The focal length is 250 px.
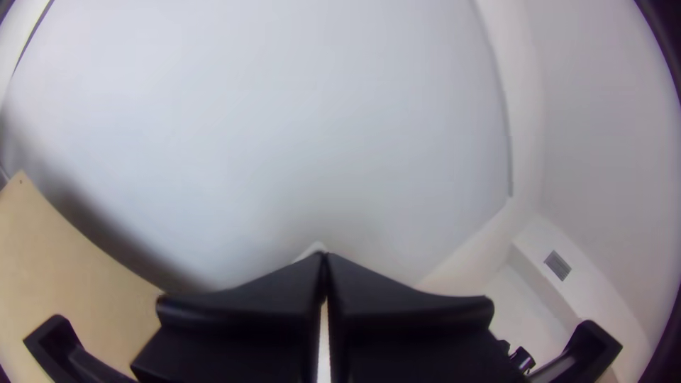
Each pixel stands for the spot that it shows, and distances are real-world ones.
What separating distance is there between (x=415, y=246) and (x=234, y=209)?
2.404 ft

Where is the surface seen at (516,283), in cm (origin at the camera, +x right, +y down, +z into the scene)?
(162.0, 72.9, 147.4)

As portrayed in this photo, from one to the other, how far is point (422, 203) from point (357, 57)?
1.833 ft

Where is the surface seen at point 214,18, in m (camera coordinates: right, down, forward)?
(-0.239, -0.391, 0.394)

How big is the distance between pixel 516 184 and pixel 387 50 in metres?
1.071

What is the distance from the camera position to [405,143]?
688mm

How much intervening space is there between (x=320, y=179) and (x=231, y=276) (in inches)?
17.65

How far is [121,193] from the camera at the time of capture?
50.8 cm

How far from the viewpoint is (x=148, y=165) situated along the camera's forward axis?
19.84 inches

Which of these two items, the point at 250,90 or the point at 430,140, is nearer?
the point at 250,90

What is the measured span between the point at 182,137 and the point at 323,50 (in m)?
0.391

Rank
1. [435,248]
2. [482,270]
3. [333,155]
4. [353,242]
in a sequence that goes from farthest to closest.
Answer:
[482,270]
[435,248]
[353,242]
[333,155]

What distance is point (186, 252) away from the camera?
66.0 centimetres

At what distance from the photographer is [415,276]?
1105mm

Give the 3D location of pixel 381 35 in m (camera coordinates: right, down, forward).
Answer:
(0.147, -0.403, 0.504)

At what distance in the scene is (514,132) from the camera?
82.2 cm

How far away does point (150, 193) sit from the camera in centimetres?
53.8

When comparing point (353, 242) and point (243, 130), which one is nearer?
point (243, 130)

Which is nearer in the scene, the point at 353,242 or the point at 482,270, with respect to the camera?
the point at 353,242

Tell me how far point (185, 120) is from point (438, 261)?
3.953 ft

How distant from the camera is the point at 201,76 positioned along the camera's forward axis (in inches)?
17.78

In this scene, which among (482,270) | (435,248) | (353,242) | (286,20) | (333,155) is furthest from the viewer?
(482,270)

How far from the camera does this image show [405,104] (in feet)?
2.038
